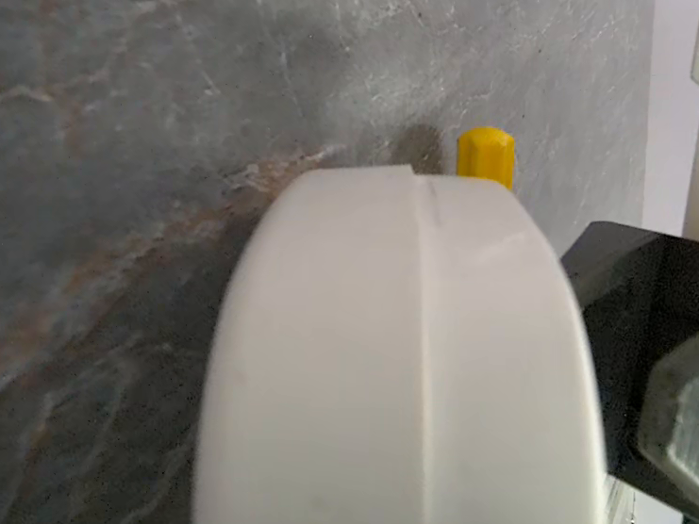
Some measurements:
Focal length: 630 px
Along the camera's viewing axis, point (423,490) is 6.6 centimeters out.
The direct distance between point (131,163) and point (421,486) works out to 6.6 centimeters.
Checking point (421,486) against point (524,49), the one with less depth is point (421,486).
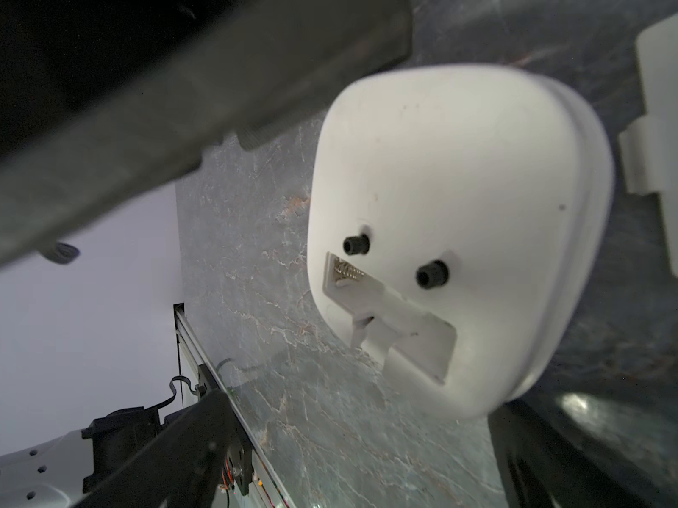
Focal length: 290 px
Along the camera's viewing axis, point (168,214) is 55.9 centimeters out.
The direct distance between point (198,442) and point (265,262) works out to 17.8 centimeters.
Checking point (198,442) against point (265,262), the one with less depth is point (198,442).
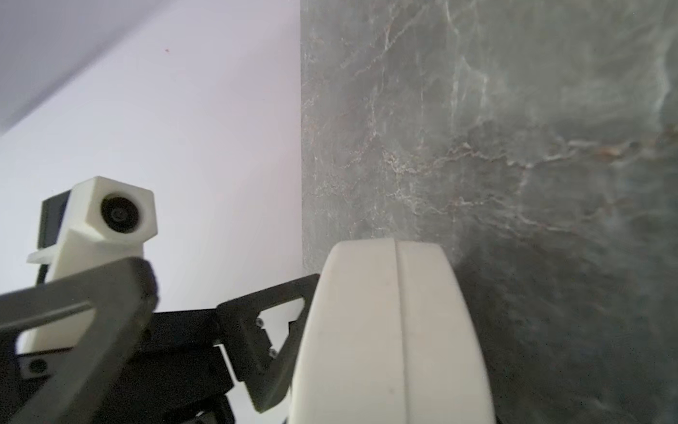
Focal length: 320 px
Along the camera's viewing axis, point (196,133) is 39.7 centimeters out.
The direct distance between point (165,178) and point (276,270) works out to 16.5 centimeters.
Checking point (192,0) against point (174,401), the one with less depth is point (174,401).
